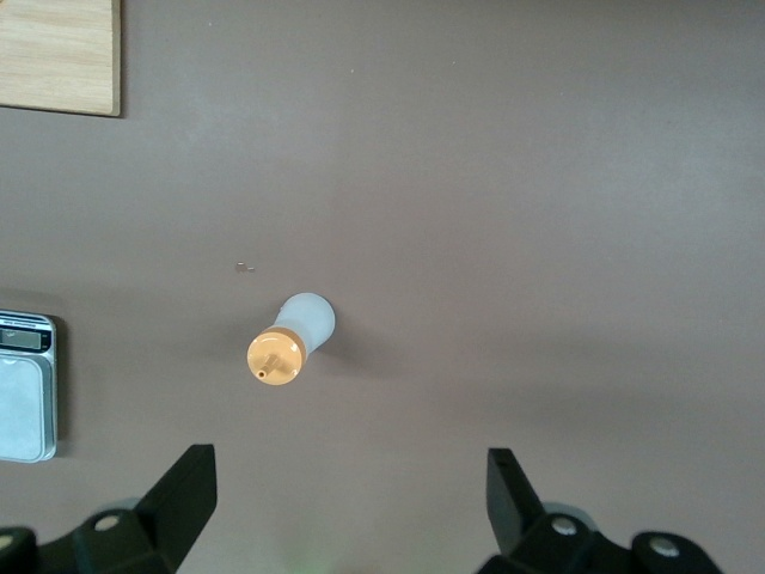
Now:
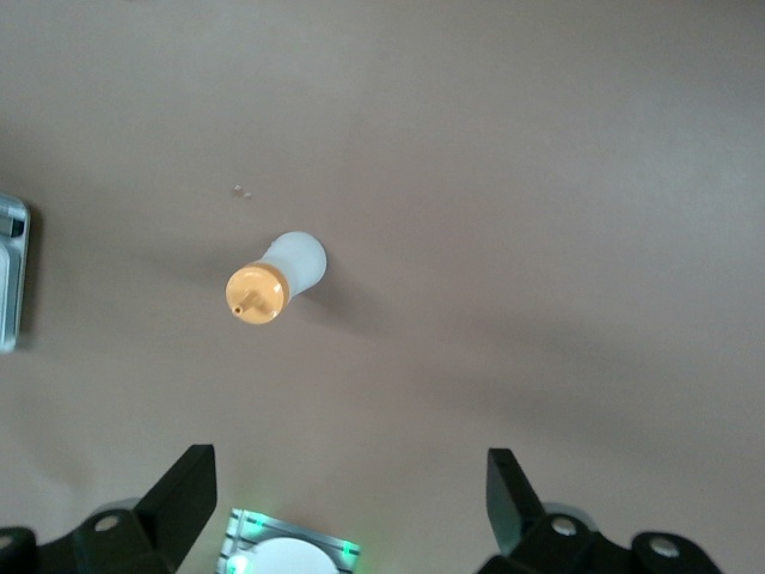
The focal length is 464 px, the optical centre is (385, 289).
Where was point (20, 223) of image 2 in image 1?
[48, 334]
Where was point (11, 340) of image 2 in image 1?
[51, 448]
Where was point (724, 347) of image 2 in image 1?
[728, 320]
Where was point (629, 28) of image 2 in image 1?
[563, 53]
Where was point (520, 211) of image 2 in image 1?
[504, 232]
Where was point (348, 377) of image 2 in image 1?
[376, 421]
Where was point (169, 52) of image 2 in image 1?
[160, 156]
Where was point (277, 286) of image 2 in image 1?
[294, 345]
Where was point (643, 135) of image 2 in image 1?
[600, 142]
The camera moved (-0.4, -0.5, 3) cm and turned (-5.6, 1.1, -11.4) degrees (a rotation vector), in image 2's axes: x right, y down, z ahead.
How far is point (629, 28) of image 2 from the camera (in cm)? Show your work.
Match in image 1: (563, 53)
Lens distortion: small
Corrected for the turn = (563, 53) rotated by (5.6, -1.1, 11.4) degrees = (611, 37)
Parallax in x = 611 - 629 = -18 px
Pixels from centre = 611 - 385 = 226 px
Depth = (focal length × move right - pixels from centre × move ahead) / parallax = (464 × (-0.4) - 226 × 3) / (-18) = (-185.6 - 678) / (-18) = -863.6 / (-18) = 48.0 cm
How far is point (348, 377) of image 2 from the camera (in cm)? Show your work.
Match in image 1: (376, 421)
Lens distortion: small
Corrected for the turn = (376, 421) rotated by (5.6, -1.1, 11.4) degrees = (346, 368)
Parallax in y = 368 - 377 = -9 px, too small to triangulate
Depth ≈ 60.3 cm
